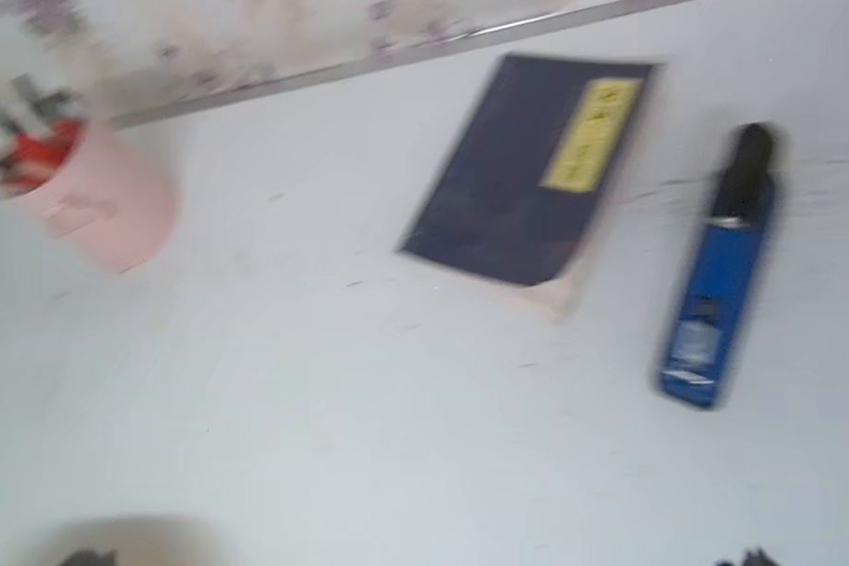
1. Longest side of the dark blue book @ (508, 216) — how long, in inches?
6.9 inches
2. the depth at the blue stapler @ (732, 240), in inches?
14.2 inches
